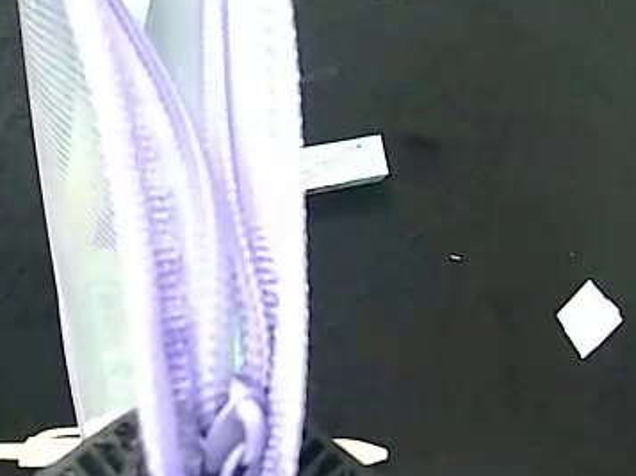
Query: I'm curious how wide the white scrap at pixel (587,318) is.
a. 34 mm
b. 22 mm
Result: b
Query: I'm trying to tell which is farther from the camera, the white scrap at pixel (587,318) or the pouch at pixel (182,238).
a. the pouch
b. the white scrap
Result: b
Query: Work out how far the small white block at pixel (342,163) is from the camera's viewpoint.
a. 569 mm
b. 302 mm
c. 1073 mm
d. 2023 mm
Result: b
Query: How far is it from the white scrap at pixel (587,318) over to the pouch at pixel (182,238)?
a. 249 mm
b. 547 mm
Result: a
